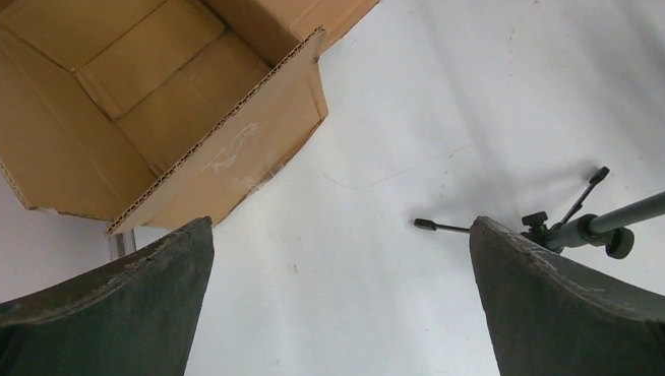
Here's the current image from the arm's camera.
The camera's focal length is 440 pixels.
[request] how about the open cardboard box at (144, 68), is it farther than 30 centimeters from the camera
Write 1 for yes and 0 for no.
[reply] 1
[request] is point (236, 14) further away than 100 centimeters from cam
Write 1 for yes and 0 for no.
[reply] 0
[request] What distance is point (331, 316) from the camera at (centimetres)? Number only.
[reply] 44.8
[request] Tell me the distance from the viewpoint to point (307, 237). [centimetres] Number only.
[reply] 47.1
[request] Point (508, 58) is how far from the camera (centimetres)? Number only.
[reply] 48.2
